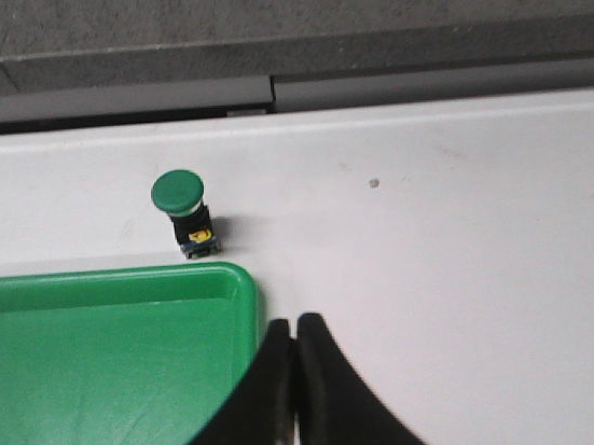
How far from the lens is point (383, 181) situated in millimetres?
469

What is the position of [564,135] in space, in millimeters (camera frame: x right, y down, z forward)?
(240, -79, 482)

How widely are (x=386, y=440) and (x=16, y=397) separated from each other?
0.39 meters

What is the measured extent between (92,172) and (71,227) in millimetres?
61

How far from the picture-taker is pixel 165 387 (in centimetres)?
38.3

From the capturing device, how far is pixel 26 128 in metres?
0.54

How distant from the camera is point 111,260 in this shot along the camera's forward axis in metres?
0.44

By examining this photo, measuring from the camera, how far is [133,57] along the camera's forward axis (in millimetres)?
444

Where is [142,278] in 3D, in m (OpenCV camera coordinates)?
(-0.117, 0.042, 0.404)

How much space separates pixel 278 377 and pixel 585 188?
0.44m

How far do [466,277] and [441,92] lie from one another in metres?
0.20

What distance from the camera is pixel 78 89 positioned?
494mm

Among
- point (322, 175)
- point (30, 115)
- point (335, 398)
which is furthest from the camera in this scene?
point (30, 115)

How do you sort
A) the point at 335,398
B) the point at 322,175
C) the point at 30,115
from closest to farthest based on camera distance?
1. the point at 335,398
2. the point at 322,175
3. the point at 30,115

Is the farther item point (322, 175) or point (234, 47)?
point (322, 175)

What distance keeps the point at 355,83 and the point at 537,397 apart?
305 millimetres

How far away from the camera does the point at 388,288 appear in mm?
414

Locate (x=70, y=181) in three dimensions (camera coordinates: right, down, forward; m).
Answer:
(-0.210, -0.038, 0.493)

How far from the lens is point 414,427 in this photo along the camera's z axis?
0.36 metres

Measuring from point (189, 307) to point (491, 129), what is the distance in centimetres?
31.3

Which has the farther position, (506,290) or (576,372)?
(506,290)

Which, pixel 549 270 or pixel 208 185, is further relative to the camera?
pixel 208 185

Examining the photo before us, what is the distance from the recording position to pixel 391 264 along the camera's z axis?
425 millimetres
